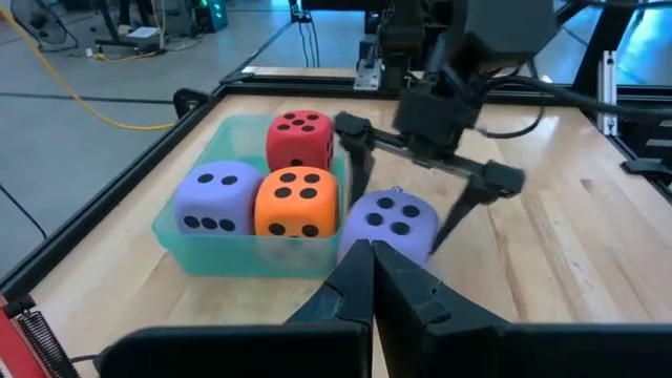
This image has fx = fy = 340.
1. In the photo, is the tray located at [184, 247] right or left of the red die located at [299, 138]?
left
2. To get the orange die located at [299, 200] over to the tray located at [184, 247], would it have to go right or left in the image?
left
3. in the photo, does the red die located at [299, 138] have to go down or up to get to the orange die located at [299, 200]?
down
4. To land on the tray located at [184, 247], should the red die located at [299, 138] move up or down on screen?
down
